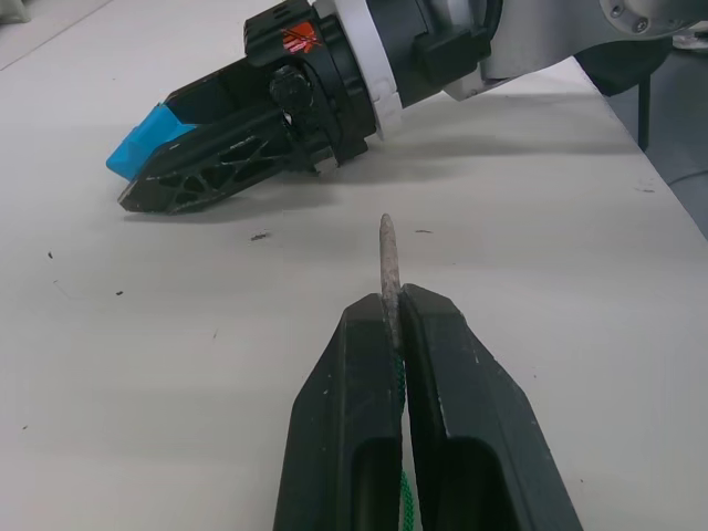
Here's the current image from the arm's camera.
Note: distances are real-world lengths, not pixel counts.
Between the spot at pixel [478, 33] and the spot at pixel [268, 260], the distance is 11 cm.
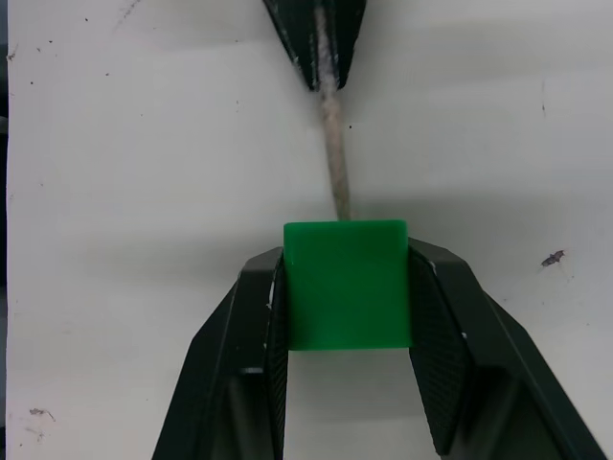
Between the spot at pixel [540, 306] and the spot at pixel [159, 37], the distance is 14 cm.
